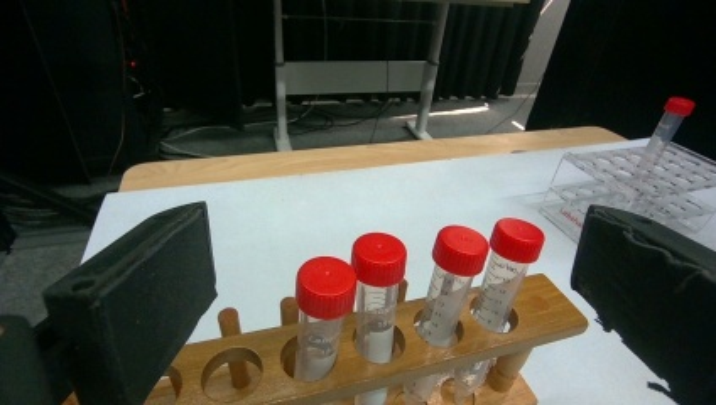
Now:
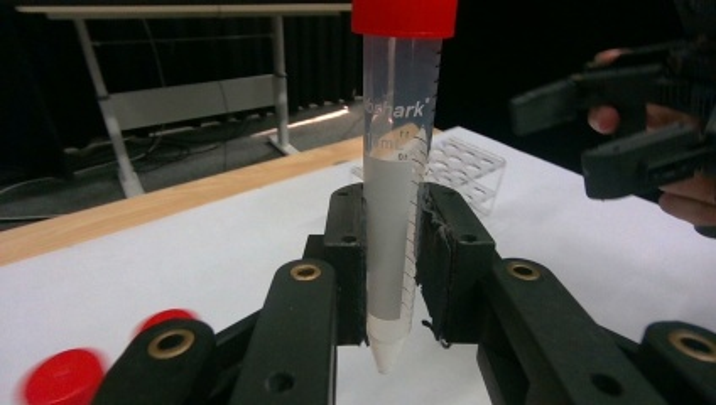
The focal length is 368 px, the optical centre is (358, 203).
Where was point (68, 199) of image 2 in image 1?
[234, 146]
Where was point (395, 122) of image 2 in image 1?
moved
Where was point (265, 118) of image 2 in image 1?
[405, 104]
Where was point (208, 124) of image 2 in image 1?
[352, 100]
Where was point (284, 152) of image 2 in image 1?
[419, 138]
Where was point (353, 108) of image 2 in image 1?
[495, 107]
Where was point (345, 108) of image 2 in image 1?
[485, 106]
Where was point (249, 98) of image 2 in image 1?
[398, 81]
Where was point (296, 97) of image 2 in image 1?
[439, 86]
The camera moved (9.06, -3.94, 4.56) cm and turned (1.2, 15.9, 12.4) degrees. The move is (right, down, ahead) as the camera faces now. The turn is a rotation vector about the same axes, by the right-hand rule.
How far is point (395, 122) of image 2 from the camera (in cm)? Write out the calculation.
Match in image 1: it moved, so can't triangulate
Depth by eye ≈ 7.2 cm
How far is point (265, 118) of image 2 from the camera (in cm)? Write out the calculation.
Match in image 1: (405, 104)
Lens distortion: small
With the camera's turn undone = (405, 104) rotated by (-1.2, -15.9, -12.4) degrees = (281, 114)
Shift in x = 281 − 265 = 16 px
Pixels from centre = 281 − 358 = -77 px
Depth = (focal length × move right − pixels from centre × move ahead) / shift = (368 × 9.06 − (-77) × 4.56) / 16 = (3334.08 − (-351.12)) / 16 = 3685.2 / 16 = 230.3 cm
